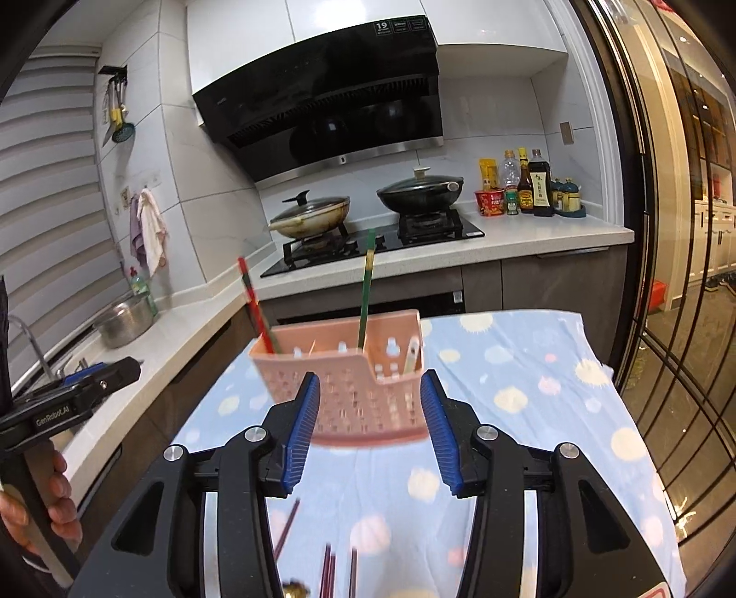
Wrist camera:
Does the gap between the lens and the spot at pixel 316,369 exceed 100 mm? yes
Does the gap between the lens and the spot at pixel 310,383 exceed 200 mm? no
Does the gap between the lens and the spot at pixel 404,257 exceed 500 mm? yes
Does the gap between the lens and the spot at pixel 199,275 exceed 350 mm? yes
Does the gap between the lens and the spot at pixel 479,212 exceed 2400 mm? no
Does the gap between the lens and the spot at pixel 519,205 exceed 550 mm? yes
